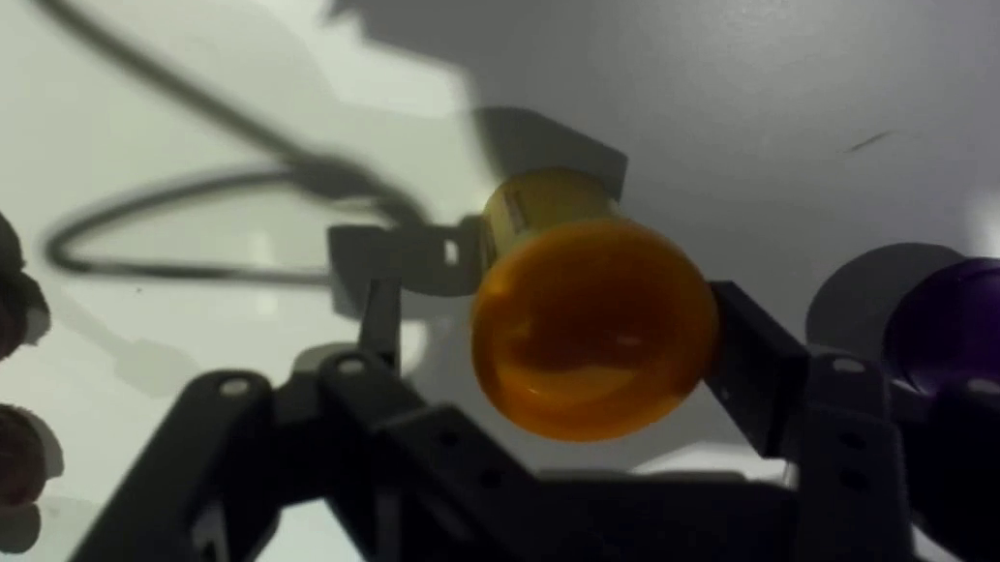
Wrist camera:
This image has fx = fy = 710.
Query: distance from camera to the orange-lidded tub?
Result: 14.7 centimetres
Query: How wide is the orange-lidded tub, for grasping purposes?
Result: 5.0 centimetres
